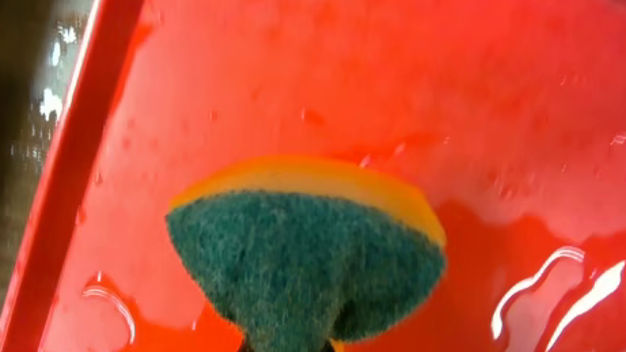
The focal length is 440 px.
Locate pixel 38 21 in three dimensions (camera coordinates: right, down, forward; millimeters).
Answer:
(-118, -67, 186)

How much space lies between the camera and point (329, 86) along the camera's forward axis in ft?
0.67

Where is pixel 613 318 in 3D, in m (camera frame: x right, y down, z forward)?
(0.153, 0.073, 0.229)

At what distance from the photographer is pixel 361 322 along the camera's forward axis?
0.08 metres

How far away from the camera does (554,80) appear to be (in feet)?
0.72

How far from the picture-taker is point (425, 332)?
214 mm

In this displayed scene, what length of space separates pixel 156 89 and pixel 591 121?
208mm

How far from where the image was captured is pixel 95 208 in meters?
0.19

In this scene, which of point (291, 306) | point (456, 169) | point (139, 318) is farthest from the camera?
point (456, 169)

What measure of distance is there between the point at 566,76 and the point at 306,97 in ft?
0.42

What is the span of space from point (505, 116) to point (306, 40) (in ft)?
0.33

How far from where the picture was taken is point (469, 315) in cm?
21.7

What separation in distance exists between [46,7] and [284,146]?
0.389ft

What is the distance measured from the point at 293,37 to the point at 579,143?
0.487ft

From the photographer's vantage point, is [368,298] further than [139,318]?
No

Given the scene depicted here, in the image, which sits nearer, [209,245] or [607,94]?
[209,245]

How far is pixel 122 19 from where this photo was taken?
0.615ft

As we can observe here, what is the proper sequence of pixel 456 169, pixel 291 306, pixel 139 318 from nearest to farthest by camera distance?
pixel 291 306 → pixel 139 318 → pixel 456 169

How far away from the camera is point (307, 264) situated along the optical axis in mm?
75

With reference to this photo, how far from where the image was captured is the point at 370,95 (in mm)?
208

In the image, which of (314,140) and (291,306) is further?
(314,140)

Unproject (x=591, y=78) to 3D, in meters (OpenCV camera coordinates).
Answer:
(0.135, -0.047, 0.224)

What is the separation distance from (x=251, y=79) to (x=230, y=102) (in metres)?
0.01
